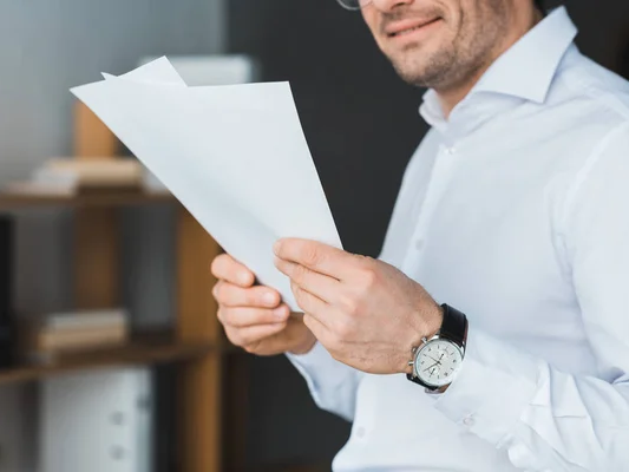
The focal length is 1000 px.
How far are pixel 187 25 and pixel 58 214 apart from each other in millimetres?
907

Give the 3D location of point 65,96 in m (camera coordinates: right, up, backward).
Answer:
(-0.82, 0.46, -3.29)

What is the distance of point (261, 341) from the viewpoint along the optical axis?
141cm

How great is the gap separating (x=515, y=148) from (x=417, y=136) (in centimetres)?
205

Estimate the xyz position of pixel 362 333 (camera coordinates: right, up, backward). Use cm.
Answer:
(5, -10, -104)

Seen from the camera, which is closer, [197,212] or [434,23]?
[197,212]

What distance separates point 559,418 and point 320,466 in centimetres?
257

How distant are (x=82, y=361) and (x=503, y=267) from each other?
5.99 ft

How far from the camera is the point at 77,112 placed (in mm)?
3209

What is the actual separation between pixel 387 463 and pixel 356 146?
2248mm

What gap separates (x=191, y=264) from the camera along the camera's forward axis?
10.4 feet

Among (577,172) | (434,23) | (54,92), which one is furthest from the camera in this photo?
(54,92)

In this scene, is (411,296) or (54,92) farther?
(54,92)

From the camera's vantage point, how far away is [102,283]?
10.7 feet

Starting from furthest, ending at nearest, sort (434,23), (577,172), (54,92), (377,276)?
1. (54,92)
2. (434,23)
3. (577,172)
4. (377,276)

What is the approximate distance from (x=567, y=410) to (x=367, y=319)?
240 millimetres

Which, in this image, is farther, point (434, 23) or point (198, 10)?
point (198, 10)

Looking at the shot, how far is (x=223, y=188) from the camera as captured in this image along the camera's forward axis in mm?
1082

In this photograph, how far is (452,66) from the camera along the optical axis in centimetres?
145

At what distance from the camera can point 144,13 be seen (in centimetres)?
354

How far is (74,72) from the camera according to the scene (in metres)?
3.33

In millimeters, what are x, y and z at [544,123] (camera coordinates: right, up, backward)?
(311, 152, -1356)

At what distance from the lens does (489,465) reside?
1320mm
